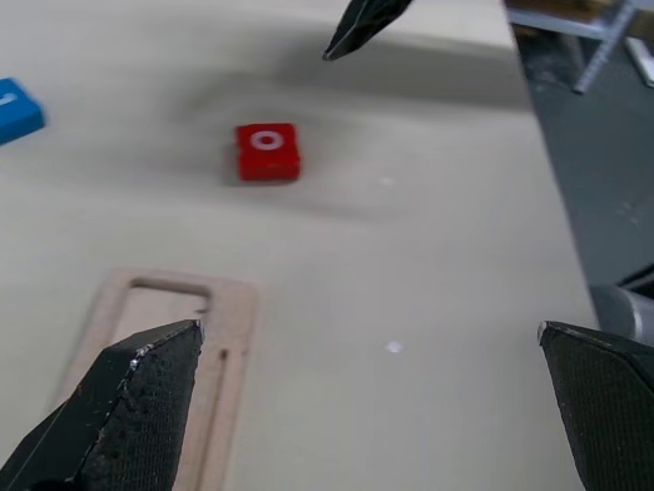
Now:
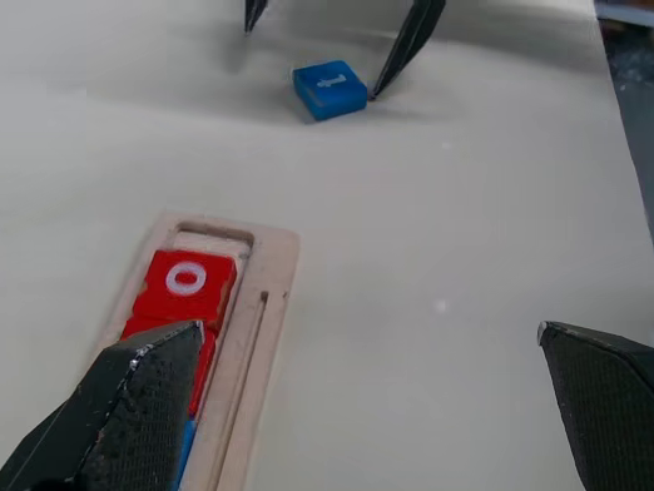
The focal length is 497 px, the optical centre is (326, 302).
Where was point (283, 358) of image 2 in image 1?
[251, 416]
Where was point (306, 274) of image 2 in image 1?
[265, 326]
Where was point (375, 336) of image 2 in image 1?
[338, 384]
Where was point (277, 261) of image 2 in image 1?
[235, 315]
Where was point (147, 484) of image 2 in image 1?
on the gripper
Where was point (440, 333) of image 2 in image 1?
[400, 375]
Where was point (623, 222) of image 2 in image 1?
[556, 248]
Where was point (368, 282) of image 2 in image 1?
[327, 329]
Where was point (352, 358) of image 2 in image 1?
[318, 409]
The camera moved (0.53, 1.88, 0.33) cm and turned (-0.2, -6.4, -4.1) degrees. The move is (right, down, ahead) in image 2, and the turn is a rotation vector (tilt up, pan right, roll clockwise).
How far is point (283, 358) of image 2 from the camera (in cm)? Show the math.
Same point in image 1: (251, 416)
Lens distortion: small
Corrected for the turn = (251, 416) rotated by (0.2, 6.4, 4.1) degrees = (299, 409)
Shift in y = 409 - 358 = 51 px
Pixels from centre = 409 - 302 = 107 px
Depth = (focal length * move down - pixels from centre * move ahead) / shift = (497 * 1.88 - 107 * 0.33) / 51 = (934.36 - 35.31) / 51 = 899.05 / 51 = 17.6 cm
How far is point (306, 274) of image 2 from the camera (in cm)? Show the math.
Same point in image 1: (265, 326)
Lens distortion: small
Corrected for the turn = (265, 326) rotated by (0.2, 6.4, 4.1) degrees = (319, 322)
Shift in y = 322 - 274 = 48 px
Pixels from centre = 322 - 302 = 20 px
Depth = (focal length * move down - pixels from centre * move ahead) / shift = (497 * 1.88 - 20 * 0.33) / 48 = (934.36 - 6.6) / 48 = 927.76 / 48 = 19.3 cm
